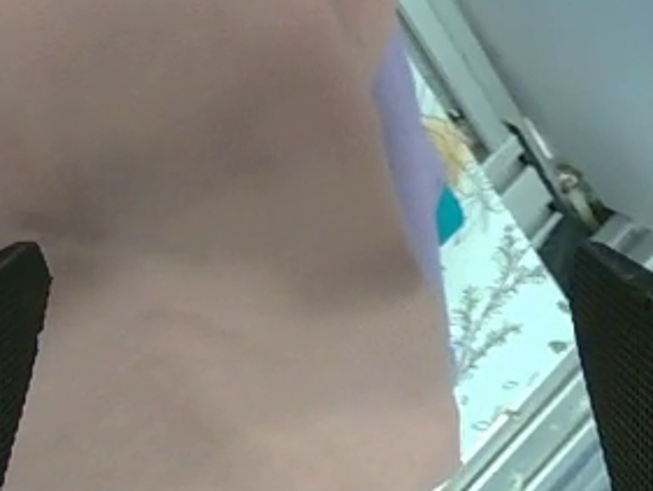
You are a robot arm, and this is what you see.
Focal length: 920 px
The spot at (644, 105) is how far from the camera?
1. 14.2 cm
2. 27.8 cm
2
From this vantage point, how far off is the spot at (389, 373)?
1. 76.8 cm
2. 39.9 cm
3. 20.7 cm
3
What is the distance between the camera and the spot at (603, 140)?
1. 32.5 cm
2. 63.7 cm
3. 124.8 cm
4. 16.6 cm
1
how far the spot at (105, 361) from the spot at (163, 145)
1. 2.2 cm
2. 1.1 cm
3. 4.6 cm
3
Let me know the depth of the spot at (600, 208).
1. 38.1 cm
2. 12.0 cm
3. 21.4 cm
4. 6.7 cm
1
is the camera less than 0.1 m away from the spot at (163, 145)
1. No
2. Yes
1
